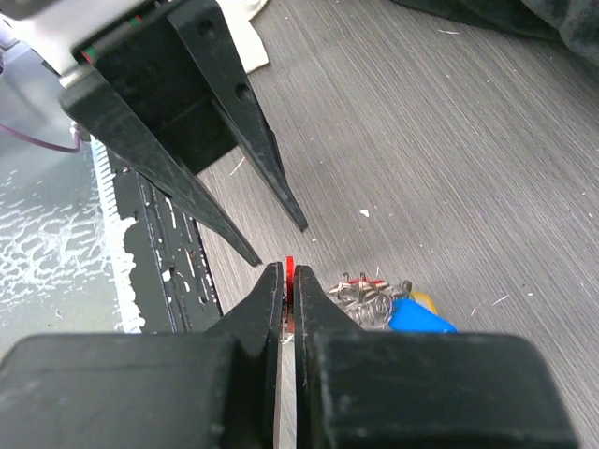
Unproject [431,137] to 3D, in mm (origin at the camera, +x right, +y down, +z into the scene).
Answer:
(150, -100, 400)

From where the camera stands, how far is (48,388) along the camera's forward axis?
0.031 m

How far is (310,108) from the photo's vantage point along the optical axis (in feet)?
1.509

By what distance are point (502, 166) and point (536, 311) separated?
14.4 centimetres

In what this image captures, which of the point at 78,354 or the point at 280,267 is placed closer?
the point at 78,354

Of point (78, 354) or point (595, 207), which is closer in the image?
point (78, 354)

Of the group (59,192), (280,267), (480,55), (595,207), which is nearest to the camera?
(280,267)

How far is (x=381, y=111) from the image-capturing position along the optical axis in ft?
1.403

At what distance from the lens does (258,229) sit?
43.3 cm

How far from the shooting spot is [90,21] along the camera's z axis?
0.505 ft

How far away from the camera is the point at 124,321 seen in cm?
45.1

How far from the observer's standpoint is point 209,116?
211 millimetres

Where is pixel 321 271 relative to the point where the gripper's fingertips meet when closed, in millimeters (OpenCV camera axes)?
(31, 28, 245)

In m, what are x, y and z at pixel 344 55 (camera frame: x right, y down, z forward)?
(0.064, -0.221, 0.466)

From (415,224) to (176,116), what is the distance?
0.267m

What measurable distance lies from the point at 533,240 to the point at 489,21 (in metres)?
0.244

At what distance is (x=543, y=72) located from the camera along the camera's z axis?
38.2 centimetres

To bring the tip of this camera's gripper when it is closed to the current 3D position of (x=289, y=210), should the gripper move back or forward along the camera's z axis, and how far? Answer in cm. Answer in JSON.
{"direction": "forward", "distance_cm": 5.0}

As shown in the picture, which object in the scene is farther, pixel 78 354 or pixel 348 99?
pixel 348 99

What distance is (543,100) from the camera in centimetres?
37.4

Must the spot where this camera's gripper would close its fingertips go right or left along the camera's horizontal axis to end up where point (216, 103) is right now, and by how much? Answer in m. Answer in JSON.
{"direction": "left", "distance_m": 0.039}

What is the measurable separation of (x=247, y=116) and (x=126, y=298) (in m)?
0.362

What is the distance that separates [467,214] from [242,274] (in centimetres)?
24.8

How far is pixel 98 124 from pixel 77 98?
1.3cm

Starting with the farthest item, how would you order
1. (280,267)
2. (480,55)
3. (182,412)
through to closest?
(480,55) > (280,267) > (182,412)

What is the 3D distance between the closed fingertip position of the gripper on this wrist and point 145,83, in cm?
11.5

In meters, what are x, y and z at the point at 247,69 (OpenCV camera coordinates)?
(-0.064, -0.218, 0.501)
